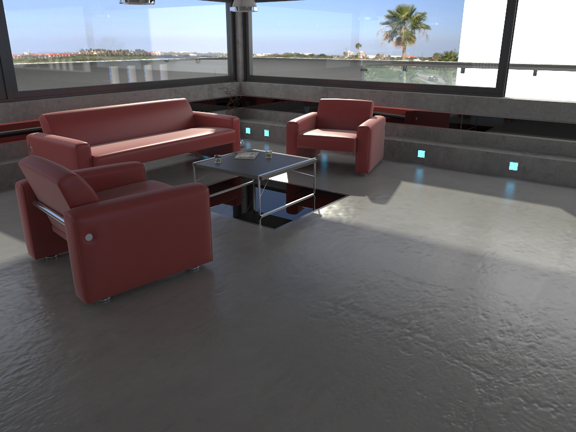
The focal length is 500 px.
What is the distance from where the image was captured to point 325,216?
5.08 m

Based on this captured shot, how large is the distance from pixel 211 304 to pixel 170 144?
328 cm

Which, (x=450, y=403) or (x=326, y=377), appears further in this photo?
(x=326, y=377)

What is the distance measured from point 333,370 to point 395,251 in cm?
176

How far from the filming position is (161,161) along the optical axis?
739 cm

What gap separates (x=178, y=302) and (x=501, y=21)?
5.83 meters

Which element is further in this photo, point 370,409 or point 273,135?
point 273,135

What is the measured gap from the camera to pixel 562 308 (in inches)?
132

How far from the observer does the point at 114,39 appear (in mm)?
7284

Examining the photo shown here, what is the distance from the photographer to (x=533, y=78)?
8.64 m

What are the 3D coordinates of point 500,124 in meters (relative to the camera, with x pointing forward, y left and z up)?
(6.86, -2.92, 1.26)

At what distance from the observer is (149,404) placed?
245cm

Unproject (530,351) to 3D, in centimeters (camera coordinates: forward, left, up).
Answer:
(288, -140, -78)

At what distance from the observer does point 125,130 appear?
6.53 meters

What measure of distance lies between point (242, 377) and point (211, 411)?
0.29m

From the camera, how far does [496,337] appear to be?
3.01 m

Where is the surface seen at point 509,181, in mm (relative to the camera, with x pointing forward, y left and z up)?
(6390, -2843, 443)

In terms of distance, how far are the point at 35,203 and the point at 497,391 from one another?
3.40 m

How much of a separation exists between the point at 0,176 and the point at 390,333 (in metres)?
5.10

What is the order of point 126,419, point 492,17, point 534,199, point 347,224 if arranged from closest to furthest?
point 126,419
point 347,224
point 534,199
point 492,17

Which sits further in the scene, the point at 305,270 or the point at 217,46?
the point at 217,46

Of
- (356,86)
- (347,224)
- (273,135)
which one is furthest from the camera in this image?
(273,135)

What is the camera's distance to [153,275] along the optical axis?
11.8 feet
